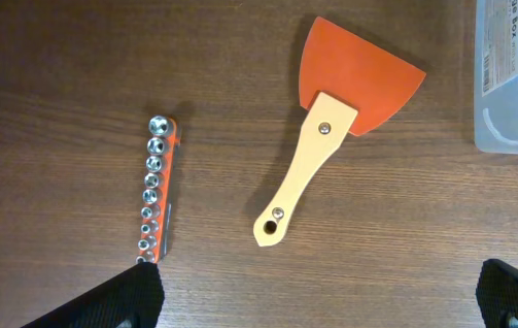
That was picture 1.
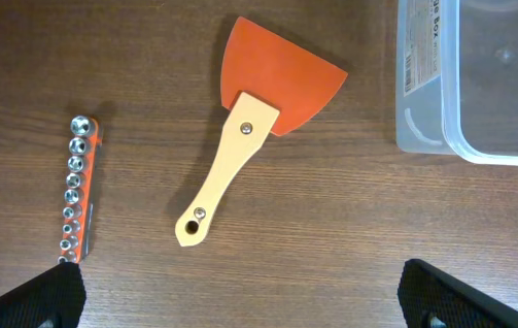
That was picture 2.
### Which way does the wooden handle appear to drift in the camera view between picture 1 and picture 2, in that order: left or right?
left

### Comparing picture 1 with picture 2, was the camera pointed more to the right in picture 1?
no

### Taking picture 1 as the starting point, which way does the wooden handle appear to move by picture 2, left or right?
left

